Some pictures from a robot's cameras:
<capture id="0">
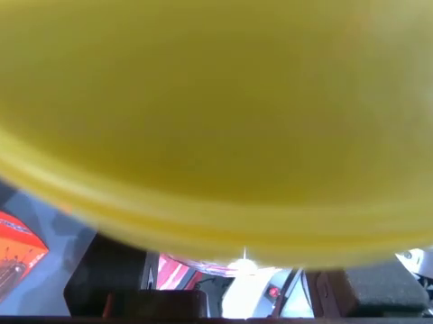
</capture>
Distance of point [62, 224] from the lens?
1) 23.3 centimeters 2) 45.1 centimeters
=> 1
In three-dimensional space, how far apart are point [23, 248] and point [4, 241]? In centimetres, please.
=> 2.3 centimeters
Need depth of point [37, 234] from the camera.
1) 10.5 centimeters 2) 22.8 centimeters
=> 2
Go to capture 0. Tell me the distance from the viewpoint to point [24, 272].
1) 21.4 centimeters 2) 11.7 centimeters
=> 1
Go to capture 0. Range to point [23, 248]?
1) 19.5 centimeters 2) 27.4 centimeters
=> 1
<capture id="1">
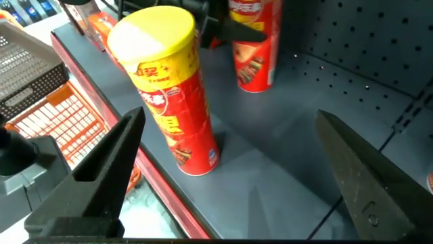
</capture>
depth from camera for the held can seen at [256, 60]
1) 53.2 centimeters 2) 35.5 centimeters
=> 2
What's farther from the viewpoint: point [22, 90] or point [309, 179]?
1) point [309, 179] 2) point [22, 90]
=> 2
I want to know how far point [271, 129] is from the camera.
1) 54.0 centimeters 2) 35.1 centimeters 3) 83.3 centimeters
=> 2
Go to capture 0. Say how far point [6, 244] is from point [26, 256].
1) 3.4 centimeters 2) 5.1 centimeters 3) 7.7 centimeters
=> 1
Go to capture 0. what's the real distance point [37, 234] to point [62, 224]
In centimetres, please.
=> 2.0 centimeters
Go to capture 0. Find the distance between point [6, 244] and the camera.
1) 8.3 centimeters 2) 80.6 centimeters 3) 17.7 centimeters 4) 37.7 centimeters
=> 3
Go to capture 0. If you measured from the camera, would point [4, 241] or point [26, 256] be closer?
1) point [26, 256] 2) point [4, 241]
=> 2
